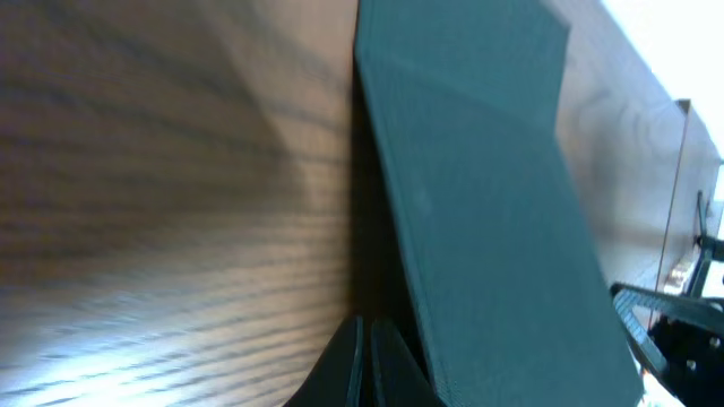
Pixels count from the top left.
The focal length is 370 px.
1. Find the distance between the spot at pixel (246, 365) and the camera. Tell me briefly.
From the lens, the spot at pixel (246, 365) is about 0.125 metres away.
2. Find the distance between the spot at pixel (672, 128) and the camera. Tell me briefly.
From the lens, the spot at pixel (672, 128) is about 0.683 metres away.
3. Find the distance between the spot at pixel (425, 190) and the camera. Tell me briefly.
From the lens, the spot at pixel (425, 190) is about 0.147 metres away.
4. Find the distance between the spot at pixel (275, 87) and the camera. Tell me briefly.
From the lens, the spot at pixel (275, 87) is about 0.117 metres away.
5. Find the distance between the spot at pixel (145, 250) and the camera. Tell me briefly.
From the lens, the spot at pixel (145, 250) is about 0.098 metres away.
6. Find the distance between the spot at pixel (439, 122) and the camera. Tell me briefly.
From the lens, the spot at pixel (439, 122) is about 0.167 metres away.
